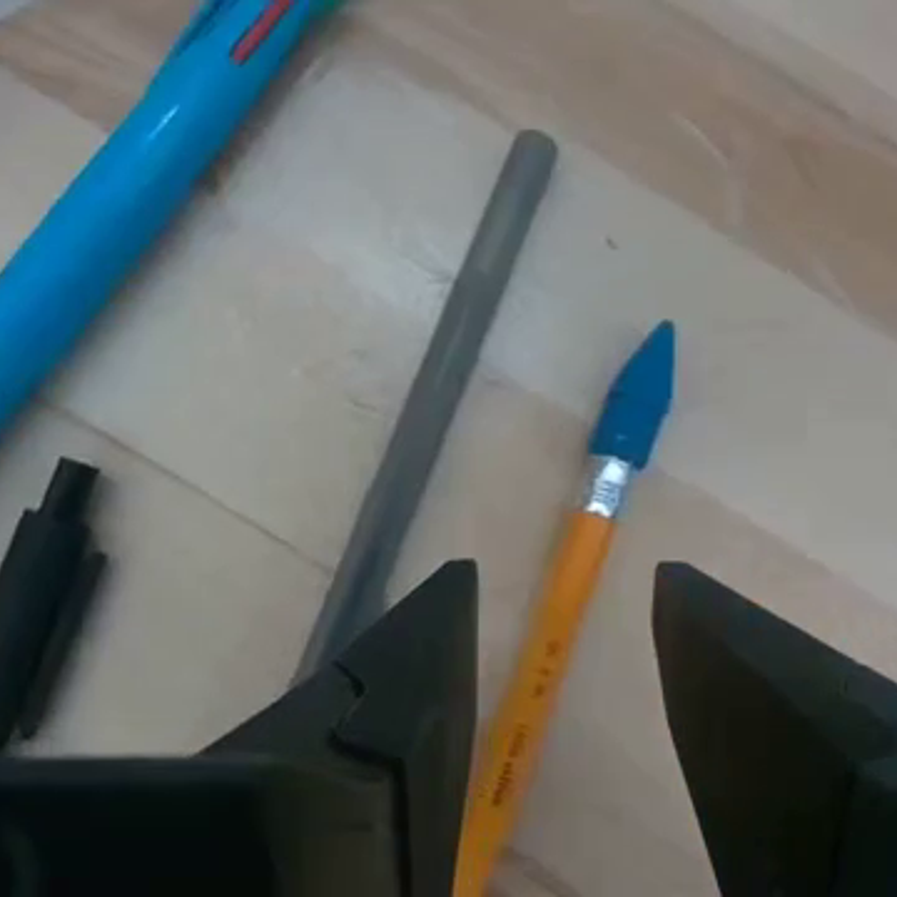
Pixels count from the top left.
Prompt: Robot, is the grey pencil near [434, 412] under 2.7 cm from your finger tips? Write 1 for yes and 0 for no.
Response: 0

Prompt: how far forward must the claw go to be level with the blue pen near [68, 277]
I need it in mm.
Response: 31

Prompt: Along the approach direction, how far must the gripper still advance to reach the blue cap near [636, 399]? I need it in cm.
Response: 3.7

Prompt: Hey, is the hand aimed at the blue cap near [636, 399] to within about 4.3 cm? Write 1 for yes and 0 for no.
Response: 1

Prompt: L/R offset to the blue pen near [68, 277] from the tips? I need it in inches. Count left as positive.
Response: 3.0

